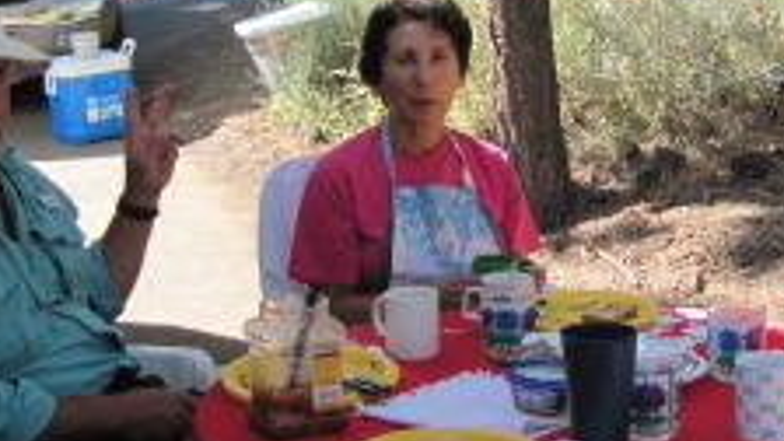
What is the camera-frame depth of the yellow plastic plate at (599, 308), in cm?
347.5
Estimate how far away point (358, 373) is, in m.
3.059
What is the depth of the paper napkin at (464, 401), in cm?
289.1
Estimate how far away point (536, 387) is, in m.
2.816
